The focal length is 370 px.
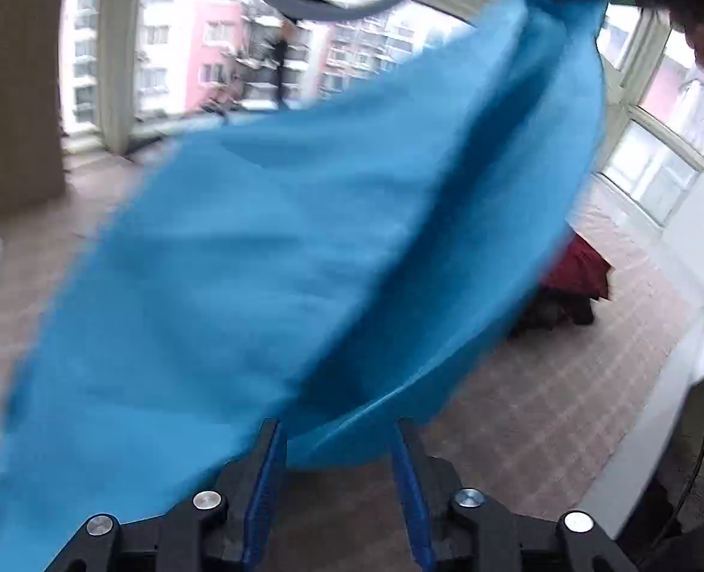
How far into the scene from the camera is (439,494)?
7.2cm

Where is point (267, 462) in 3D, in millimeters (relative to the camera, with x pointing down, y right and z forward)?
(43, -21, 83)

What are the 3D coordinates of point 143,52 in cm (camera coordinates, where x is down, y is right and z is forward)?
(-39.6, -33.1, 44.7)

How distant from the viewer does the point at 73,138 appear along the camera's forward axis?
45.8cm

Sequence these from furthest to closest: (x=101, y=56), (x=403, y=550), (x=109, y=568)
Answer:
(x=101, y=56) > (x=403, y=550) > (x=109, y=568)

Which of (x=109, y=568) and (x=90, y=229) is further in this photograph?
(x=90, y=229)

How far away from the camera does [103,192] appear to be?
0.417 meters

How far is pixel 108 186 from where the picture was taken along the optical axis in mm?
429

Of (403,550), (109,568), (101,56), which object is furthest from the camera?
(101,56)

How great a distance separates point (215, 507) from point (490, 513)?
0.190 ft

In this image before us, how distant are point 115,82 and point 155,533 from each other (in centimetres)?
60.5

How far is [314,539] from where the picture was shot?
19.3 cm

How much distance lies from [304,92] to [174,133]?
0.283m

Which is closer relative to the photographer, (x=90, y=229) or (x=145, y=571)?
(x=145, y=571)

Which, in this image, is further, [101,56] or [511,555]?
[101,56]

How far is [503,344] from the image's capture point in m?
0.411

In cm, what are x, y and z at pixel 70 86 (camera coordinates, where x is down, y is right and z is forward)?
(-33.4, -43.3, 39.1)

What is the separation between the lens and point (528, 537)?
5.7 centimetres

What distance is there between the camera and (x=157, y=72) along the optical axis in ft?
1.598

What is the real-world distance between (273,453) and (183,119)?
66.1 cm

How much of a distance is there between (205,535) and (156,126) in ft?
2.188

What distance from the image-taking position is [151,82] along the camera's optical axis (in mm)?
492

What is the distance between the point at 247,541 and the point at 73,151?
65.6 cm
